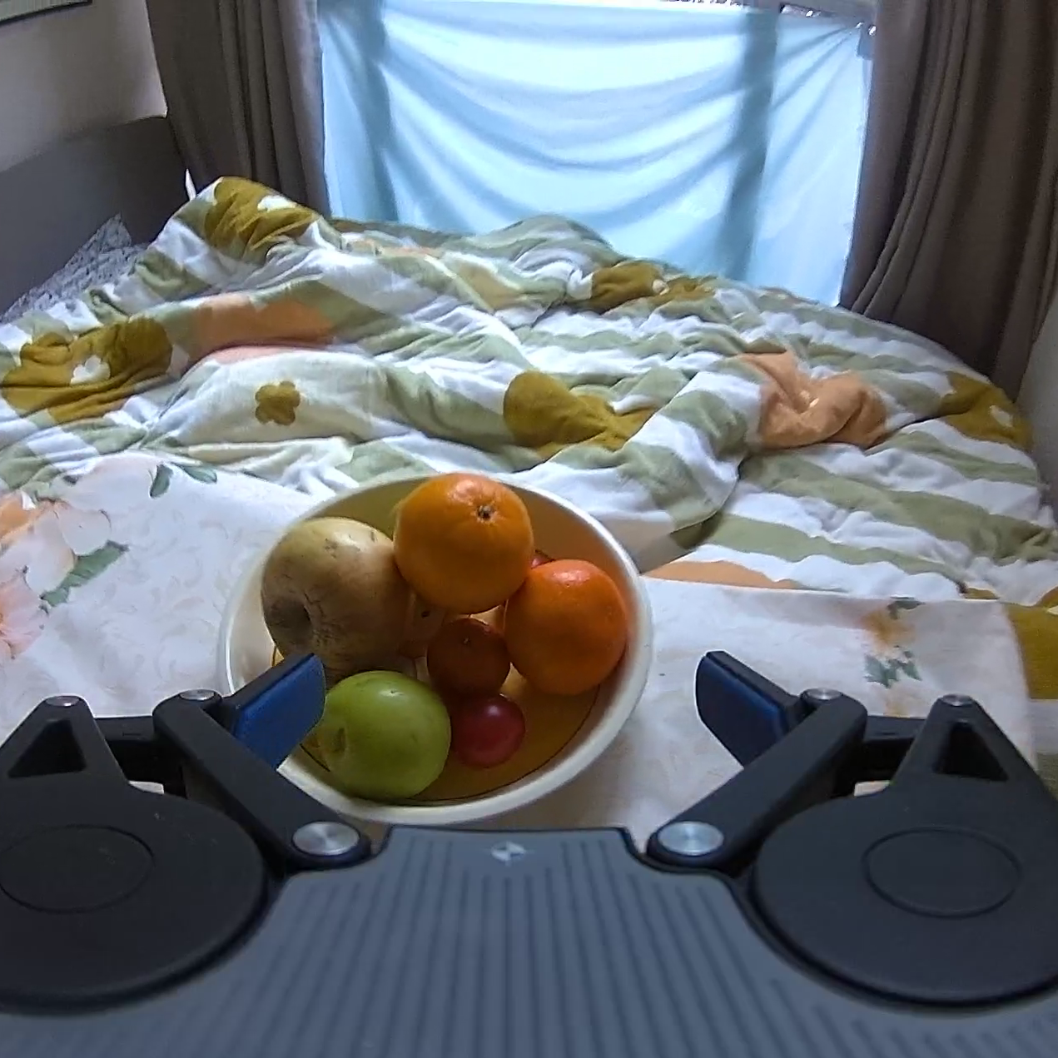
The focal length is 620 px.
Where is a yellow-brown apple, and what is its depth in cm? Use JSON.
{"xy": [330, 596], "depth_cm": 23.5}
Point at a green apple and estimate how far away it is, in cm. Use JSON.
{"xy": [384, 733], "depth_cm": 20.7}
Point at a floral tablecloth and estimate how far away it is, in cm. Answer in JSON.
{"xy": [106, 600], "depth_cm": 30.9}
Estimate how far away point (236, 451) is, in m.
0.700
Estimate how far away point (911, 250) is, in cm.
93.2
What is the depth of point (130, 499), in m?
0.376
